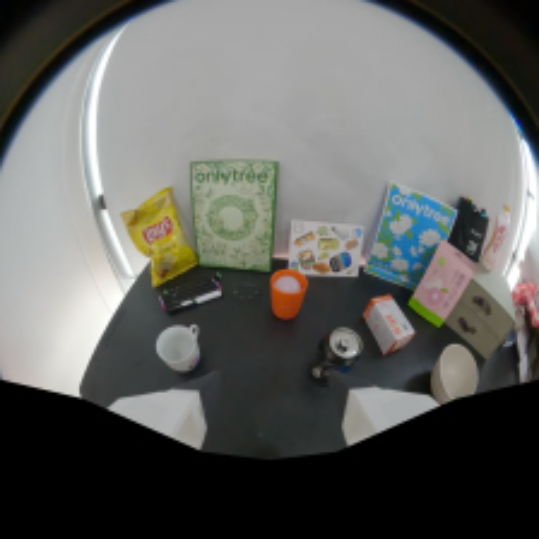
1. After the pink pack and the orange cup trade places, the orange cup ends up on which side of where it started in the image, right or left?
Right.
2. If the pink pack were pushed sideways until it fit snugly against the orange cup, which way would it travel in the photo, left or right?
Left.
